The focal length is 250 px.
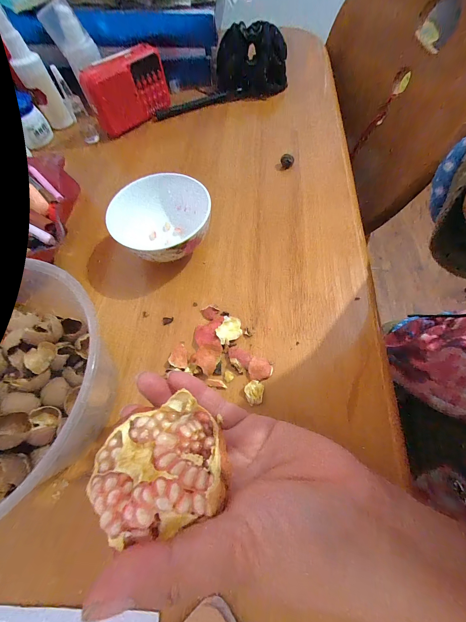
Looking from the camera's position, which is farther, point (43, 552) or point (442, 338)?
point (442, 338)

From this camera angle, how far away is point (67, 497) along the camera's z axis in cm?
18.1

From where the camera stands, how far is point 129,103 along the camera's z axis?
14.43 inches

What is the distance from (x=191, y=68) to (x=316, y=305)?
1.526 feet

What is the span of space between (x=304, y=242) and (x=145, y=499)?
251 mm

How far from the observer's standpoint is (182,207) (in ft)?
0.916

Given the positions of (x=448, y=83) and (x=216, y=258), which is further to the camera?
(x=448, y=83)

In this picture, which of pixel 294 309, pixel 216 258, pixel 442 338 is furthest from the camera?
pixel 442 338

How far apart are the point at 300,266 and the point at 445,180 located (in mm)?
151

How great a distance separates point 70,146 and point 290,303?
1.343ft

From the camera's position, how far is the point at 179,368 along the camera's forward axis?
21.3cm

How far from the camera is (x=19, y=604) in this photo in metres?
0.159

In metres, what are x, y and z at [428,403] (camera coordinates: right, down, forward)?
(0.242, 0.115, 0.314)

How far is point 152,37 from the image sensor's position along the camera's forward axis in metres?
0.400

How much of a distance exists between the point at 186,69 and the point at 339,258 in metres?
0.429

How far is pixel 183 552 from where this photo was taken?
94 millimetres

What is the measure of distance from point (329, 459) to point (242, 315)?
0.135 meters

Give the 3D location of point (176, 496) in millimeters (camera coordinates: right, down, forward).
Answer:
(-23, 74, 102)

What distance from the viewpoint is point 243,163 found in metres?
0.503

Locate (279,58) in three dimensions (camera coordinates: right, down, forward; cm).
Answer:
(7.8, -42.4, 42.7)

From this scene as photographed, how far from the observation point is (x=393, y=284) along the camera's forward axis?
113.3cm

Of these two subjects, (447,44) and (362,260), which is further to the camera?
(447,44)

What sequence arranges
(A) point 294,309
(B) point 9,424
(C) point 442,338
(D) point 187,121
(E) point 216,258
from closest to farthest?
(B) point 9,424
(A) point 294,309
(E) point 216,258
(C) point 442,338
(D) point 187,121
